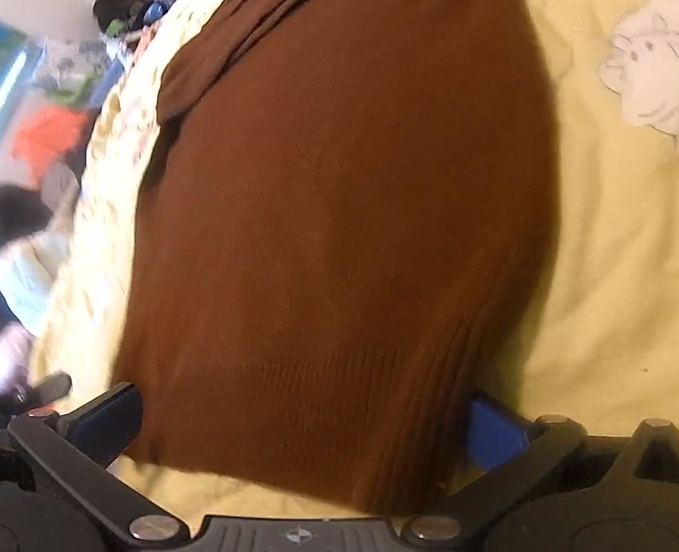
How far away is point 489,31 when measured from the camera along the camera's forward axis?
0.584 ft

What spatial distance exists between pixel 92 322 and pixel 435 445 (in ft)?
1.660

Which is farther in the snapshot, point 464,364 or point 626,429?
point 464,364

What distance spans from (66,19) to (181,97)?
289.3cm

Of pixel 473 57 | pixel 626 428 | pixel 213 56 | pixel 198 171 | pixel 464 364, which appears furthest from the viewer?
pixel 213 56

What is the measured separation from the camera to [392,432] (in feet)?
0.454

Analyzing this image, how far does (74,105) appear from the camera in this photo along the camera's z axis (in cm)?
228.9

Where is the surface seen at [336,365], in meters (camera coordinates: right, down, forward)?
(-0.001, 0.034, 0.181)

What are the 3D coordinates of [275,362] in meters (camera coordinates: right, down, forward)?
(-0.028, 0.038, 0.208)

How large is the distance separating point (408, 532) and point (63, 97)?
2890 millimetres

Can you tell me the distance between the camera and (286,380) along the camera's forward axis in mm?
199

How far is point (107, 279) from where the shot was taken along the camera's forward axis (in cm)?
52.2

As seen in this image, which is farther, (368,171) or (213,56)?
(213,56)

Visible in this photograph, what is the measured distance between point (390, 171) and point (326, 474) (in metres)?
0.122

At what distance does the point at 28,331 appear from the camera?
2.933ft

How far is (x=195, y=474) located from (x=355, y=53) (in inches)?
10.01

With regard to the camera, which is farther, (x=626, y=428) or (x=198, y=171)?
(x=198, y=171)

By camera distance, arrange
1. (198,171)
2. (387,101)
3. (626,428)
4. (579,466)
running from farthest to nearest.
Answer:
1. (198,171)
2. (387,101)
3. (626,428)
4. (579,466)

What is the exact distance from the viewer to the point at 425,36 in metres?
0.207

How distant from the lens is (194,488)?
249 millimetres

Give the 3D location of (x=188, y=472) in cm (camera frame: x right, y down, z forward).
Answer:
(-8.8, 11.7, 25.9)

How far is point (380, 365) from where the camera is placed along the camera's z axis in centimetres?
16.7
